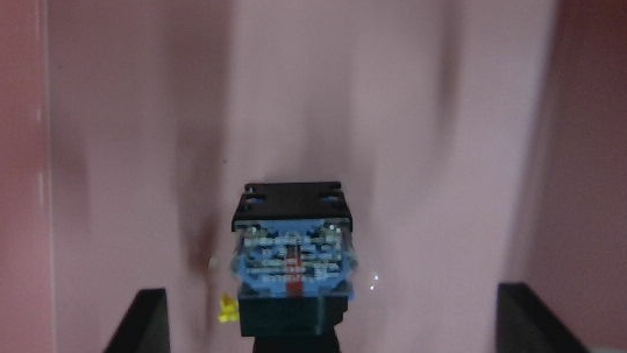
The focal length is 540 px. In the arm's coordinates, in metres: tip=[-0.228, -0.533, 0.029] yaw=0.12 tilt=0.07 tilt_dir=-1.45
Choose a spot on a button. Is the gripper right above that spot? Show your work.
Button: at (294, 259)
Spot straight below the gripper: (328, 297)
Gap right in the picture ≈ -0.010 m
Gap up in the picture ≈ 0.015 m
Picture right, in the arm's axes = (cos(yaw), sin(yaw)) = (cos(0.12), sin(0.12)) = (0.993, 0.120)
Picture up, in the arm's axes = (-sin(yaw), cos(yaw)) = (-0.120, 0.993)
Move = gap right × picture right + gap up × picture up = -0.010 × (0.993, 0.120) + 0.015 × (-0.120, 0.993) = (-0.012, 0.014) m
New position = tip + move = (-0.228, -0.533) + (-0.012, 0.014) = (-0.240, -0.519) m
Distance to move = √((-0.012)² + 0.014²) = 0.018 m
Lined up (within 0.02 m)? 0.018 < 0.02, so yes
